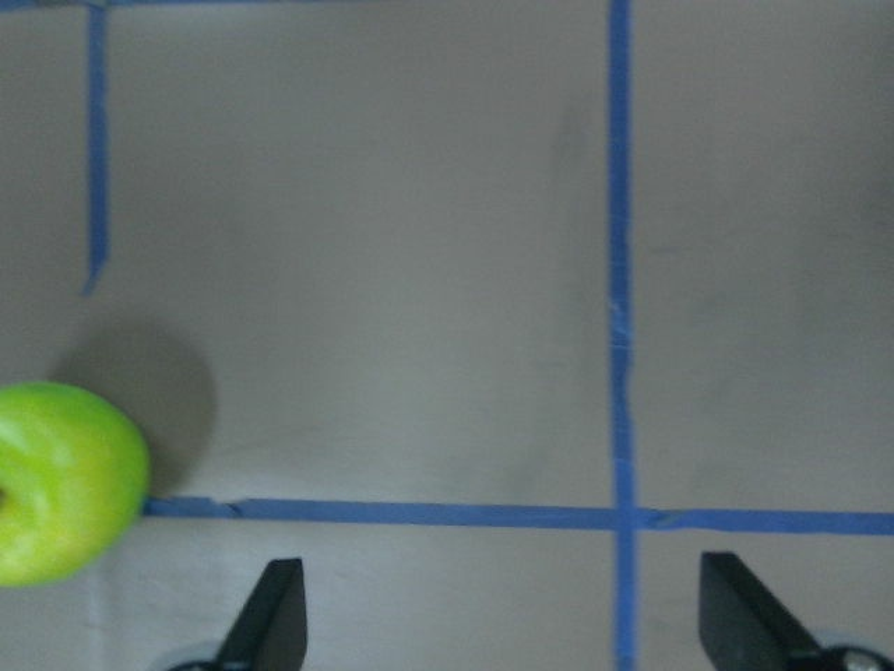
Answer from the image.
**Checking alignment with the lime green apple: does the arm go left or right?**
left

**Would moving the gripper 20 cm in its pointing direction leave it still before the lime green apple?**
No

**Using the camera on my hand, how far up or down is the lime green apple from where I point? Give it in centimeters. Count up as positive.**
0.1

